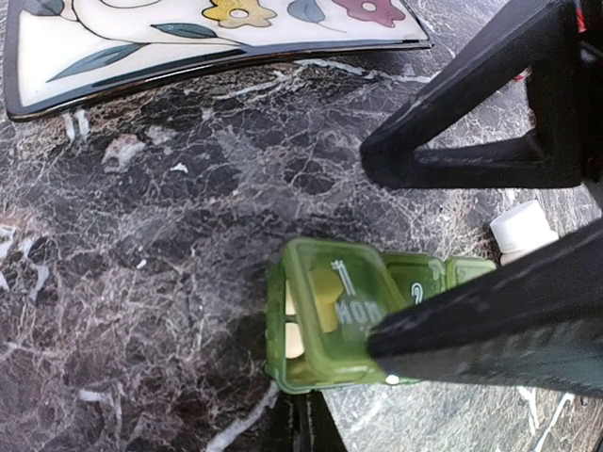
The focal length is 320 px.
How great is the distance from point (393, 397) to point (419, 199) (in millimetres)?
85

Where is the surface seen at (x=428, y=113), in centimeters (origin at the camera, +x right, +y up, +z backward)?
(3.5, 2.9, -7.5)

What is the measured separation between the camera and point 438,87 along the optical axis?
0.233ft

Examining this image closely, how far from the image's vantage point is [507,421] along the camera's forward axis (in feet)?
0.40

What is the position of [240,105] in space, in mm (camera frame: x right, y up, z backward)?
(-21, 48, -121)

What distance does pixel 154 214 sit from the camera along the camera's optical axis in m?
0.10

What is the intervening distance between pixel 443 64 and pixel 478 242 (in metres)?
0.12

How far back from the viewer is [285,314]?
3.20 inches

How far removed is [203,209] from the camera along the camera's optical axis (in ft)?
0.34

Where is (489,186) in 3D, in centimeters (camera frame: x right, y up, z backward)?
(6.3, 1.3, -9.0)

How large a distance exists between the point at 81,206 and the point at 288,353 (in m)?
0.08

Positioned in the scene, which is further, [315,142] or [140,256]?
[315,142]

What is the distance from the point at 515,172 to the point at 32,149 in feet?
0.55

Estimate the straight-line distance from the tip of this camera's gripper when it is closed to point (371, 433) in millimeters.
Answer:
35

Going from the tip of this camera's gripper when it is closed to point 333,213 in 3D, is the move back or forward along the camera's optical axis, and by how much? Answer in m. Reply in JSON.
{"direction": "forward", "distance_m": 0.028}

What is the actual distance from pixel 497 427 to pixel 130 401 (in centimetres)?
16.3

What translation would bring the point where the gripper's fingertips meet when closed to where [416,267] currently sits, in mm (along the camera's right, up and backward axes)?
(36, 41, -3)

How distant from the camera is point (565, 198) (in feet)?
0.65

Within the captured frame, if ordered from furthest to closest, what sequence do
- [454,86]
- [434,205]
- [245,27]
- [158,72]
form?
1. [434,205]
2. [245,27]
3. [158,72]
4. [454,86]

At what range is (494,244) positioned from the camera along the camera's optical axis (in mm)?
147

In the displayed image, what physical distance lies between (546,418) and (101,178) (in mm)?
262

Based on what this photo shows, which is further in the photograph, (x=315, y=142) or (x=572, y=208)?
(x=572, y=208)

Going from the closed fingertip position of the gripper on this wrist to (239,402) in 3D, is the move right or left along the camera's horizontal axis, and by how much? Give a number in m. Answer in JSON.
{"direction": "left", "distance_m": 0.019}

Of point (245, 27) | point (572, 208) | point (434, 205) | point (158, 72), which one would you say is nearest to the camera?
point (158, 72)

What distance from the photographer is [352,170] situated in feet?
0.42

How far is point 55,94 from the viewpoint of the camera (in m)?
0.08

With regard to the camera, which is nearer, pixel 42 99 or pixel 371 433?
pixel 42 99
